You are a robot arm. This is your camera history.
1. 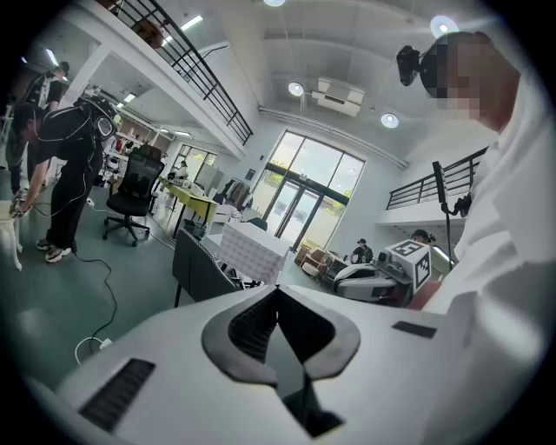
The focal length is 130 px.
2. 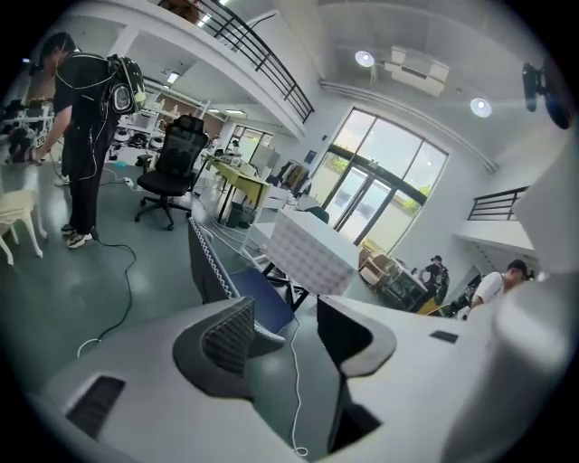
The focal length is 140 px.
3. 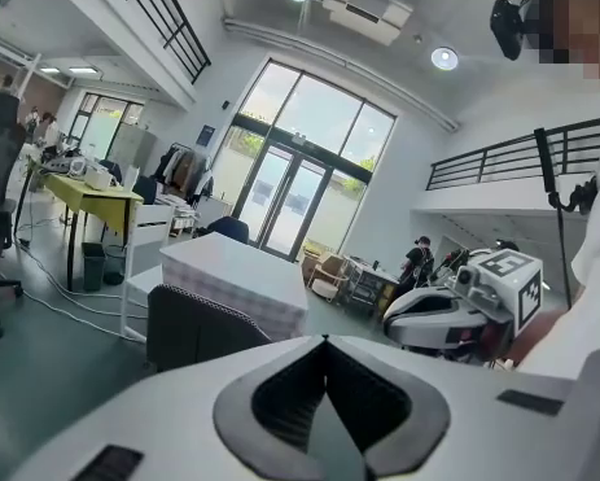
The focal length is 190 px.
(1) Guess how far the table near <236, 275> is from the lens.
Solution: It's about 89 centimeters away.
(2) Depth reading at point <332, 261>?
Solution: Around 372 centimeters.
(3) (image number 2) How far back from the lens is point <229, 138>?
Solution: The camera is 525 centimeters from point <229, 138>.
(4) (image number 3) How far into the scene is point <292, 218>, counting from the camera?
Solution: Around 449 centimeters.
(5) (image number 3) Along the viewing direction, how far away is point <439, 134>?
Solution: I'd estimate 406 centimeters.
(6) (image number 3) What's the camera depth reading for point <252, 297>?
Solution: I'd say 81 centimeters.
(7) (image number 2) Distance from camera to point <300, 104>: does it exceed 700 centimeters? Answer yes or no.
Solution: no
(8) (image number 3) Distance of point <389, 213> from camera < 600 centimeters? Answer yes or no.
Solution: yes
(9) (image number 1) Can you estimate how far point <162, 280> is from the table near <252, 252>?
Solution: Approximately 99 centimeters.
